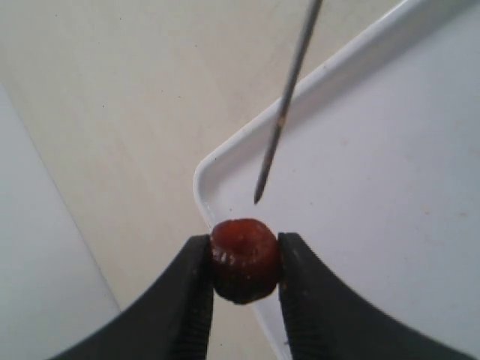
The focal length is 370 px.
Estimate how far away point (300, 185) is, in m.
0.23
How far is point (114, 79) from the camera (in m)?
0.33
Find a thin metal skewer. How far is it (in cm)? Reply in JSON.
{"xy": [297, 61], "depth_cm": 21.6}
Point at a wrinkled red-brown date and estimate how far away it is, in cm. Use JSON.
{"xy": [245, 250], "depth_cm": 10.5}
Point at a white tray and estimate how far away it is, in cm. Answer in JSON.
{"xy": [373, 179], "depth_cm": 20.4}
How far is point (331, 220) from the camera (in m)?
0.23
